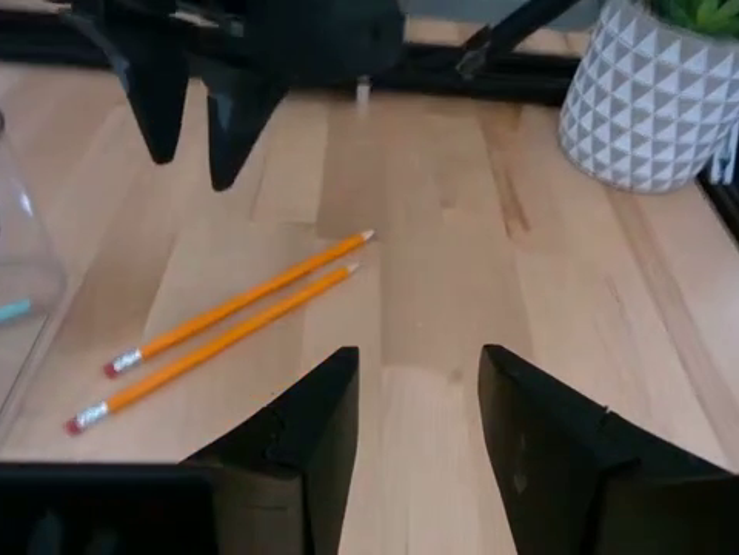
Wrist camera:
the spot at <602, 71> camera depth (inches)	14.8
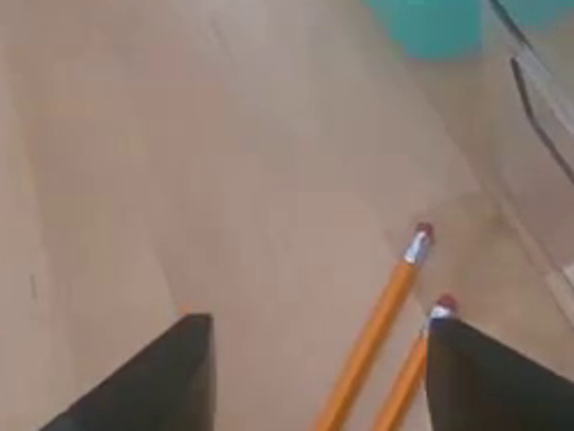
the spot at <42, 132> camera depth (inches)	14.8
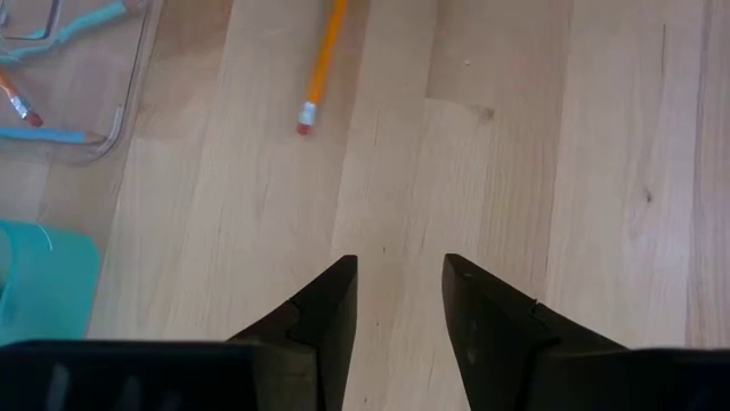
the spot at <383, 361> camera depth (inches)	8.9
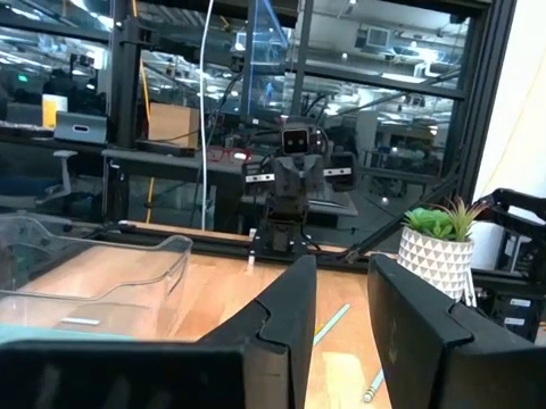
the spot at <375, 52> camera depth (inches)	138.8
